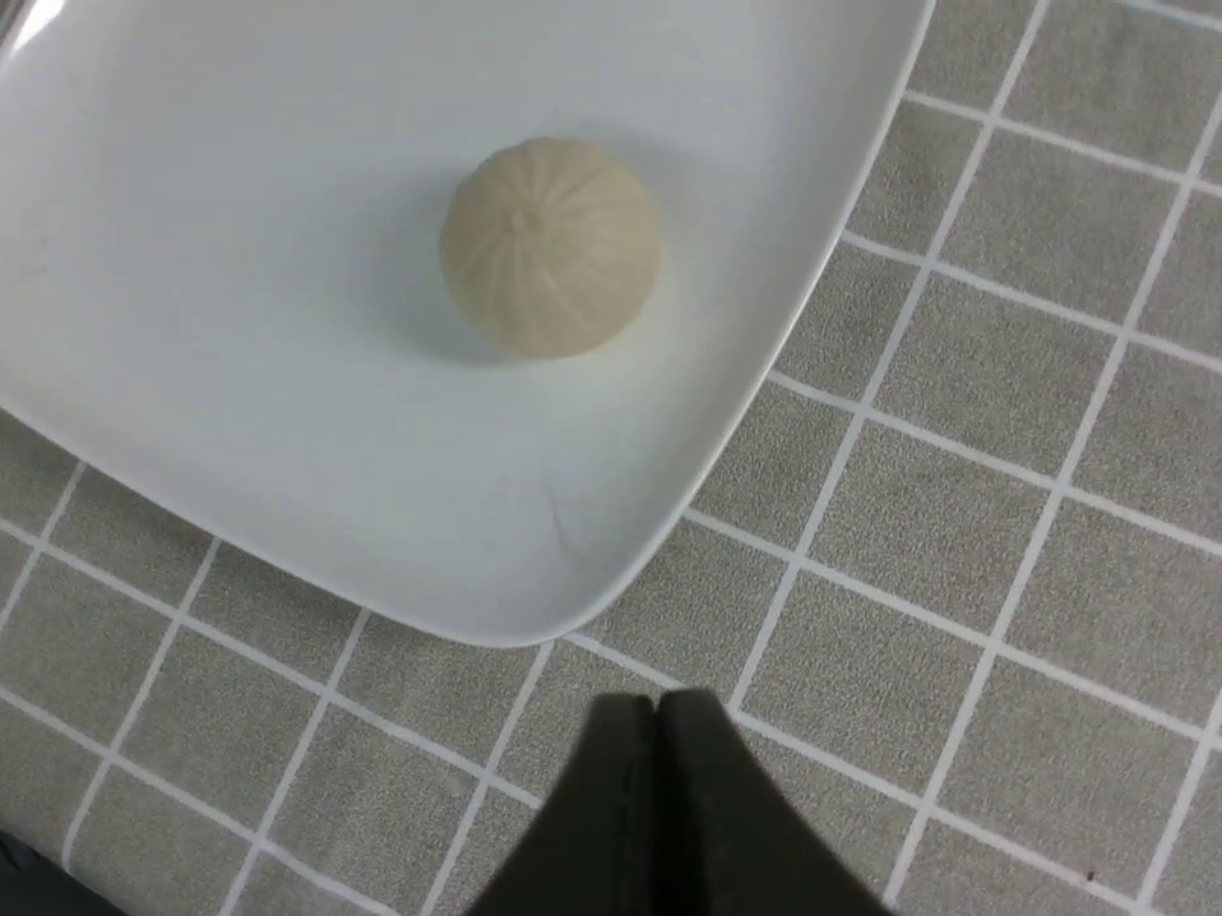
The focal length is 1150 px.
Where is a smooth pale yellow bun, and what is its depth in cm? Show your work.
Position in the image: (547, 246)
Edges: (474, 325), (628, 171)
Size in the image = sqrt((628 - 474)^2 + (325 - 171)^2) = 218 px
True size ≈ 5.1 cm
Distance = focal length * true size / size in the image = 1150 * 5.1 / 218 = 26.9 cm
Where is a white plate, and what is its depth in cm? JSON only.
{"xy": [162, 272], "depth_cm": 32.7}
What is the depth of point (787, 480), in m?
0.284
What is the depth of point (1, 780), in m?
0.318
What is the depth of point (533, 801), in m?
0.284
